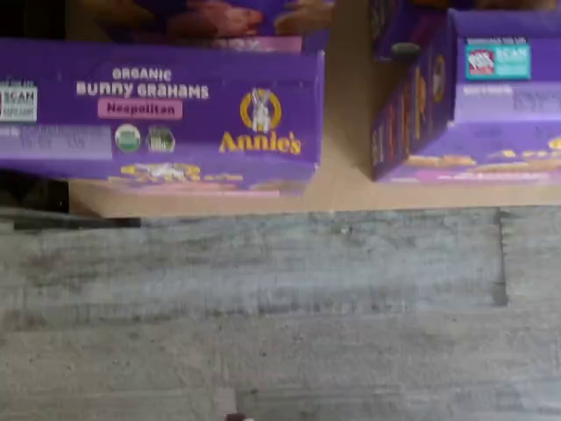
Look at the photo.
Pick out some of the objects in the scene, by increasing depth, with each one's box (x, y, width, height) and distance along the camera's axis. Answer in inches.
purple cracker box: [0, 39, 324, 157]; 7.9 in
purple cracker box: [373, 11, 188, 172]; 8.0 in
purple cracker box: [80, 0, 255, 53]; 12.0 in
purple cracker box: [371, 0, 190, 61]; 13.9 in
cardboard tray: [70, 0, 491, 218]; 15.9 in

